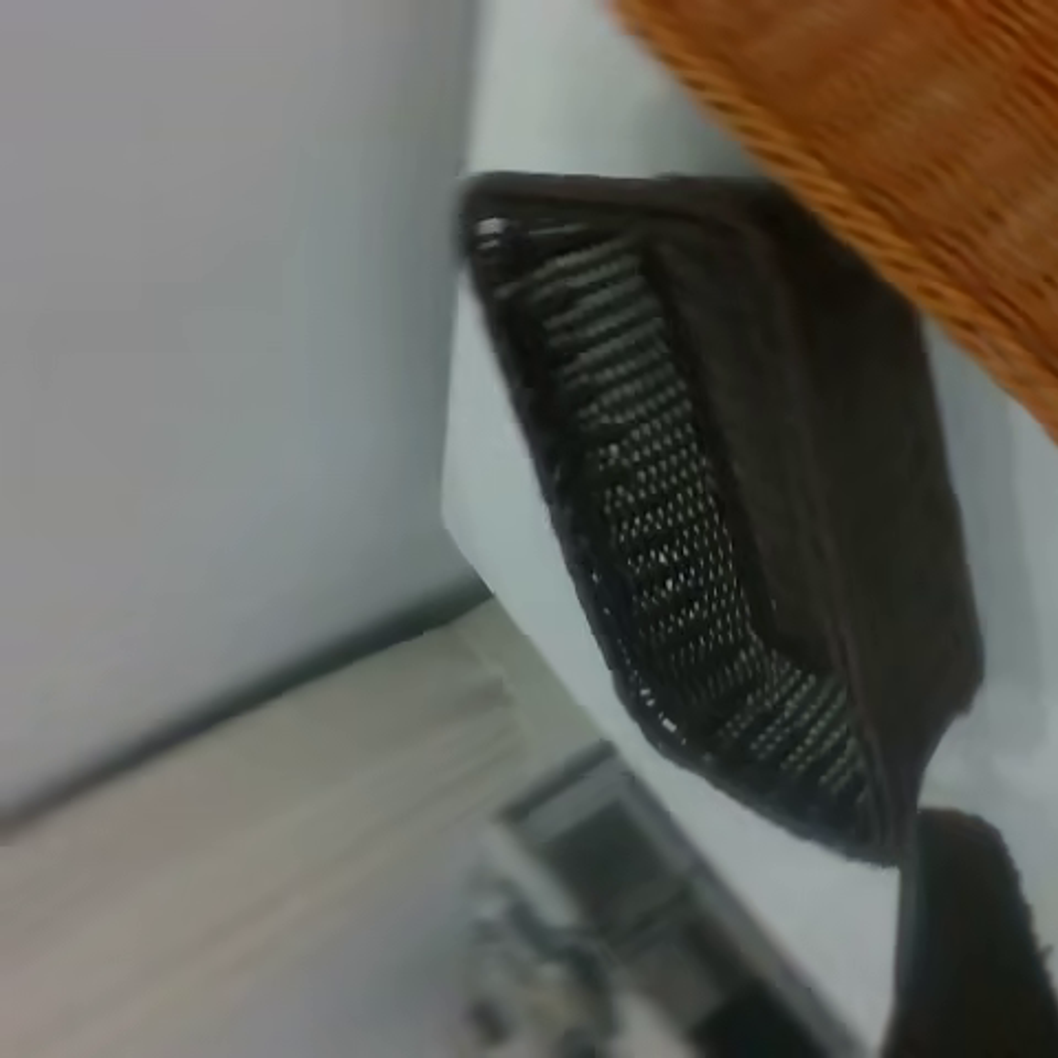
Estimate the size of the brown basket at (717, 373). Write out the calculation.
Physical size ≈ 26.8 cm
Edges: (654, 181), (880, 859)
Size in the image = sqrt((880 - 654)^2 + (859 - 181)^2) = 715 px
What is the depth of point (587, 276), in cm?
60.7
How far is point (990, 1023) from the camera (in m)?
0.086
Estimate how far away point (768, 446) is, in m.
0.618
